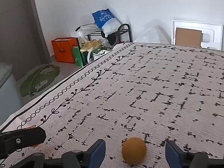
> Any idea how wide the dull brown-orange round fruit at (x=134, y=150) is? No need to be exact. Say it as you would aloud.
One inch
